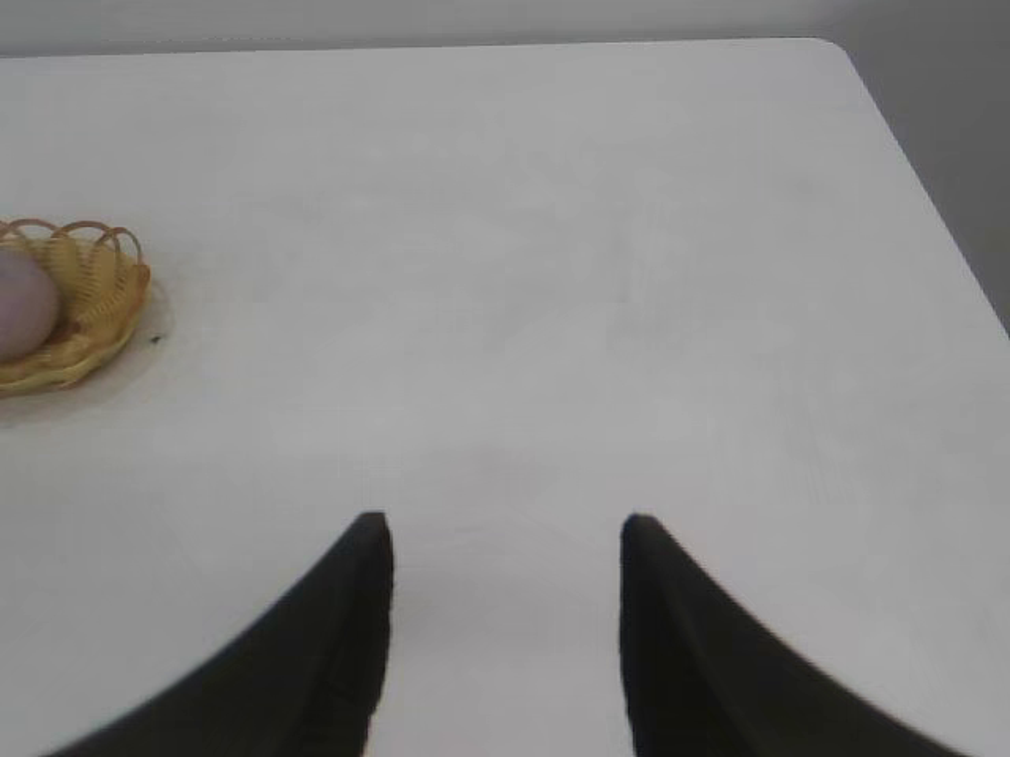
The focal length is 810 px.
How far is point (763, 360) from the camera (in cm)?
44.1
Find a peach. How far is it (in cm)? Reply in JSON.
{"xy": [24, 305], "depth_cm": 42.4}
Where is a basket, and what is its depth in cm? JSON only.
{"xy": [100, 308], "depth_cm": 45.1}
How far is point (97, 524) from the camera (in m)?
0.381
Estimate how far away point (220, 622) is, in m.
0.350
